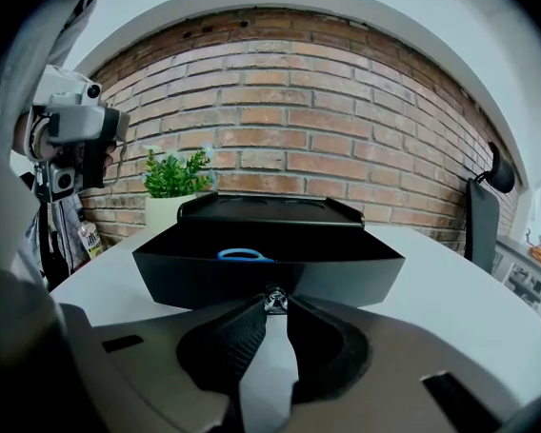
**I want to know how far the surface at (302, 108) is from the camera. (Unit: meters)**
Around 0.330 meters.

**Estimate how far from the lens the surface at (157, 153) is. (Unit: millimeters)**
Around 376 millimeters.

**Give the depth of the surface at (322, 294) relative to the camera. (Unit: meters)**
Around 0.121 meters.

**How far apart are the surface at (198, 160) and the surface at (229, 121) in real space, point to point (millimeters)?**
Around 157 millimeters.

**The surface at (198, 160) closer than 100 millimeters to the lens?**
No.

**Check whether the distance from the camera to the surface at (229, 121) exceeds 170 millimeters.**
Yes.

